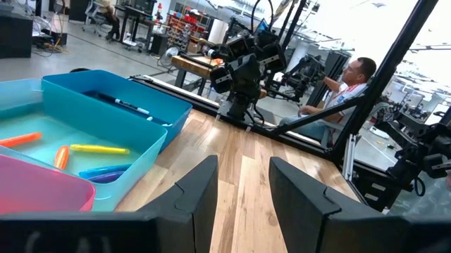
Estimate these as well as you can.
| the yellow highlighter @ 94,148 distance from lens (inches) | 14.5 |
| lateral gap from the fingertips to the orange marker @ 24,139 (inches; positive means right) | -12.2 |
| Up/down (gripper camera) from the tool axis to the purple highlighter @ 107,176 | down |
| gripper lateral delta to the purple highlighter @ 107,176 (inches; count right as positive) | -7.2 |
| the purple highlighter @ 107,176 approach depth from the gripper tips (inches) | 7.3 |
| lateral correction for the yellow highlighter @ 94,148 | left |
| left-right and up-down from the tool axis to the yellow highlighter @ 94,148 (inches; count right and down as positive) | (-8.9, 4.0) |
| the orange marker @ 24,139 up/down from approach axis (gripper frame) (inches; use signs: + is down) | 2.9 |
